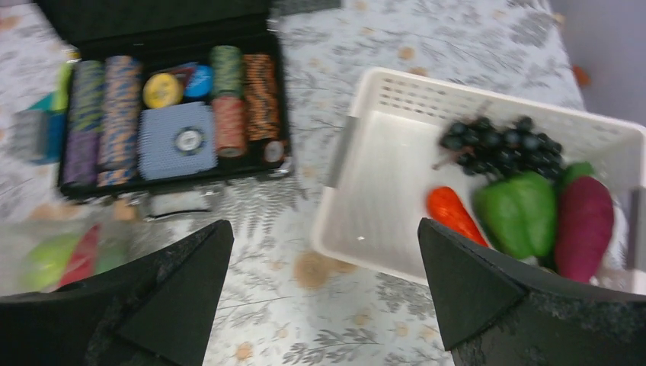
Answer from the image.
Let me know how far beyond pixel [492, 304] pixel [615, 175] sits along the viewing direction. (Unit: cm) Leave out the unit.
25.3
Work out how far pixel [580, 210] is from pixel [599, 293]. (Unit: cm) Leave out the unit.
32.1
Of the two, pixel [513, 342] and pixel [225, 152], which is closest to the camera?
pixel [513, 342]
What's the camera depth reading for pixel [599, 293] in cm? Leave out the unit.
6.5
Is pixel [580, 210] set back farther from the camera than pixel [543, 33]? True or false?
false
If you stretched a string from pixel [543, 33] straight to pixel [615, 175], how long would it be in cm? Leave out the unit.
23.2
